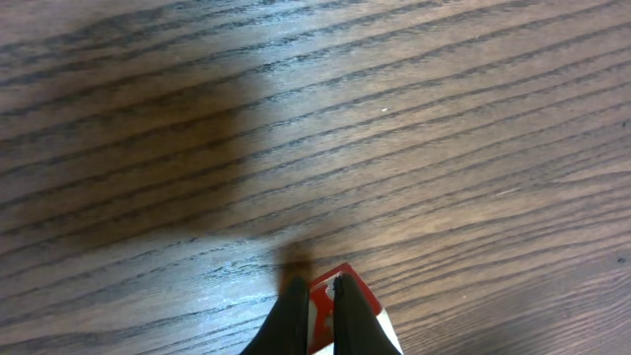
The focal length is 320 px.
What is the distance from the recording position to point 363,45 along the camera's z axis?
0.335ft

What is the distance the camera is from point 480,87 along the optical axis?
0.120 m

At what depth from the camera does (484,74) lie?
0.389 feet

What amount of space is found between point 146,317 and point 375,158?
3.71 inches

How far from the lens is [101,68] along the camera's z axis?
8.3 centimetres

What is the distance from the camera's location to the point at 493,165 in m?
0.132

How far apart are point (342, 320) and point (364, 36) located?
83 mm

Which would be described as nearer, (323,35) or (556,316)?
(323,35)

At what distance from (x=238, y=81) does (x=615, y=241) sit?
8.36 inches

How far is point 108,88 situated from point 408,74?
9.1 centimetres

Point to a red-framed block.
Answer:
[372, 300]

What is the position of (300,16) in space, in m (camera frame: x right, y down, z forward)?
(-0.005, -0.048, 0.094)

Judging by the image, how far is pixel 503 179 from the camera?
0.136m

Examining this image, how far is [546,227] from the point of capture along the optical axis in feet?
0.503

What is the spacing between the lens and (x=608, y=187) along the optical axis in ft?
0.522

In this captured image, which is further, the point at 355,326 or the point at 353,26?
the point at 353,26

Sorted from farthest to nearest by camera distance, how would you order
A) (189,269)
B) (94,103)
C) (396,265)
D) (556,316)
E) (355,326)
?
1. (556,316)
2. (396,265)
3. (189,269)
4. (94,103)
5. (355,326)

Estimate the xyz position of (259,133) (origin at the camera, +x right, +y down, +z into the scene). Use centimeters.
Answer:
(-1.8, -1.4, 10.0)
